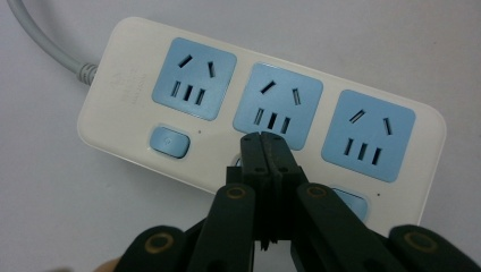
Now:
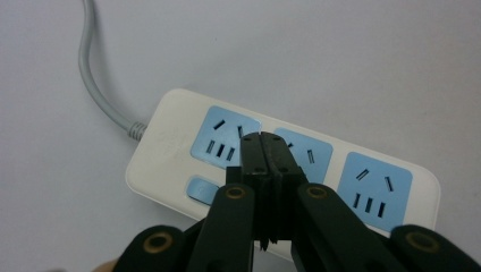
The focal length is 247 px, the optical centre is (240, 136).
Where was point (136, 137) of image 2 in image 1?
[88, 81]
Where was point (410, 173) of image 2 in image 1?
[413, 113]
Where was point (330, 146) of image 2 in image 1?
[320, 84]
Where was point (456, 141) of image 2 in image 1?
[468, 74]
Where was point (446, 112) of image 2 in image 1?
[461, 40]
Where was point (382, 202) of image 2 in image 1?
[378, 147]
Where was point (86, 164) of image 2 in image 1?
[39, 117]
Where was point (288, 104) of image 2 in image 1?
[272, 36]
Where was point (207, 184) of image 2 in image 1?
[173, 133]
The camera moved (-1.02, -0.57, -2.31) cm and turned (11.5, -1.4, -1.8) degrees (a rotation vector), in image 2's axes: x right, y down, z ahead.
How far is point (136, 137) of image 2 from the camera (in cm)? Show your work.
Same point in image 1: (88, 81)
Lens distortion: small
Corrected for the turn = (88, 81) rotated by (-11.5, 1.4, 1.8) degrees = (101, 127)
Parallax in x = 101 - 136 = -35 px
Pixels from centre = 101 - 240 = -139 px
Depth = (focal length * move right - pixels from centre * move ahead) / parallax = (247 * (-1.02) - (-139) * (-2.31)) / (-35) = (-251.94 - 321.09) / (-35) = -573.03 / (-35) = 16.4 cm
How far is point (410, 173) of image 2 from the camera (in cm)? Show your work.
Same point in image 1: (413, 113)
Lens distortion: small
Corrected for the turn = (413, 113) rotated by (-11.5, 1.4, 1.8) degrees = (423, 168)
Parallax in x = 423 - 410 = 13 px
Pixels from centre = 423 - 240 = 183 px
Depth = (focal length * move right - pixels from centre * move ahead) / parallax = (247 * (-1.02) - 183 * (-2.31)) / 13 = (-251.94 - (-422.73)) / 13 = 170.79 / 13 = 13.1 cm
